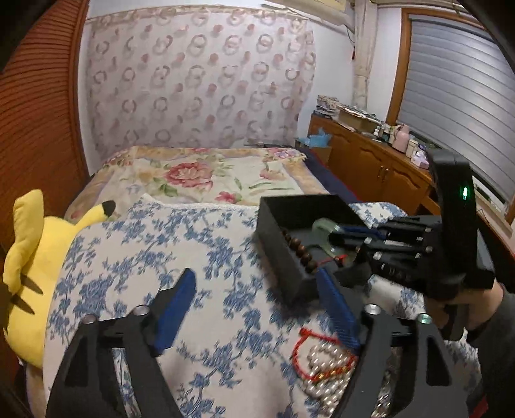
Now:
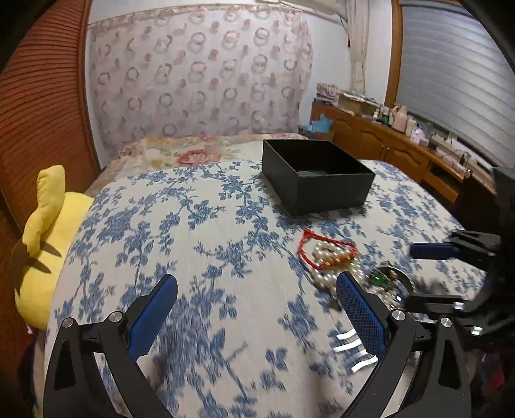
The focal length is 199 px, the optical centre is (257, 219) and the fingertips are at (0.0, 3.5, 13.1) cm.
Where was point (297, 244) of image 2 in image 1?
[291, 346]
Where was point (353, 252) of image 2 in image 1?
[351, 359]
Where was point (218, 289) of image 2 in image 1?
[207, 399]
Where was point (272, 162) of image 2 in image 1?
[269, 230]
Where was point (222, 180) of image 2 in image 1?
[208, 245]
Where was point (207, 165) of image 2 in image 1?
[192, 216]
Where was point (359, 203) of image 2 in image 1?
[363, 280]
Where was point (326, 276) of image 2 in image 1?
[319, 387]
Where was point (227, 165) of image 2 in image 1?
[215, 219]
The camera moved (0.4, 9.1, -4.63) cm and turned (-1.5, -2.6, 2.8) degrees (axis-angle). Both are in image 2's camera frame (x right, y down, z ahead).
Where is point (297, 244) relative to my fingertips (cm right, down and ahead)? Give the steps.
In image 1: (291, 346)
Lens distortion: too large to triangulate
Depth by eye ≈ 21.1 cm
Right of the camera = (x - centre x) · depth / focal length = (297 - 257) · 21.1 / 199 = 4.2 cm
Down from the camera = (y - centre y) · depth / focal length = (244 - 219) · 21.1 / 199 = 2.7 cm
From the fingertips = (right, down, depth) - fingertips = (4.2, 2.7, 21.1) - (0.0, 3.5, 13.1) = (4.2, -0.8, 8.0) cm
Between the fingers? no
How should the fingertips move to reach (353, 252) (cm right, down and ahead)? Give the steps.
In image 1: (351, 359)
Lens distortion: too large to triangulate
Depth by eye ≈ 17.9 cm
Right of the camera ≈ 9.5 cm
Down from the camera ≈ 3.3 cm
From the fingertips = (right, down, depth) - fingertips = (9.5, 3.3, 17.9) - (0.0, 3.5, 13.1) = (9.5, -0.2, 4.8) cm
Between the fingers? no
